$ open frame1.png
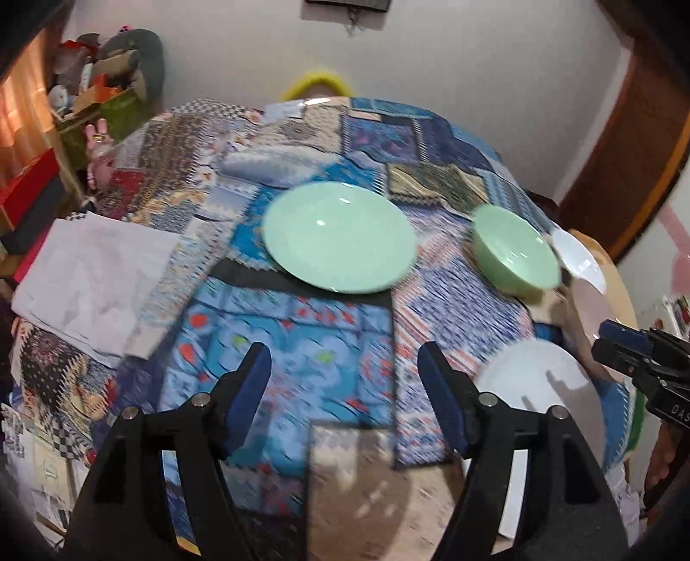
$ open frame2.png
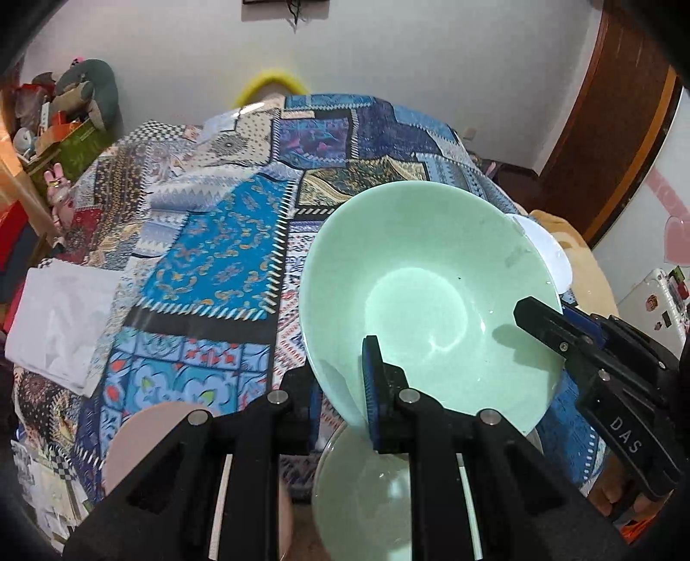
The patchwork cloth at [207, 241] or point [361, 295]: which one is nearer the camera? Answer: Point [361, 295].
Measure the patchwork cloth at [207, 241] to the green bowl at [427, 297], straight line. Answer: 28.9 cm.
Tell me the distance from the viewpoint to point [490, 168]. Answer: 125.3 cm.
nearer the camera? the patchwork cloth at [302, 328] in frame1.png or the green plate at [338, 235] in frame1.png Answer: The patchwork cloth.
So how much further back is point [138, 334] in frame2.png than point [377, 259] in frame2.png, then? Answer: 7.4 cm.
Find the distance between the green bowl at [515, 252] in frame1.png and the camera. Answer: 32.5 cm.
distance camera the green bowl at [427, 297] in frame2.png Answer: 15.8 cm.
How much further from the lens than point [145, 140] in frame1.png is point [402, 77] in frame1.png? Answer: 59.7 cm.
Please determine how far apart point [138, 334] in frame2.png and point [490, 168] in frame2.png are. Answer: 162.9 cm.
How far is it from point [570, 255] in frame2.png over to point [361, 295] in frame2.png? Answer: 40.0 cm.
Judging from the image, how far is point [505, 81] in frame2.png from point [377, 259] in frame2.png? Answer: 189.6 cm.
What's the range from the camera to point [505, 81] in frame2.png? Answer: 112.3 cm.
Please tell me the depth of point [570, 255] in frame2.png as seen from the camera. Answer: 31.5 cm.
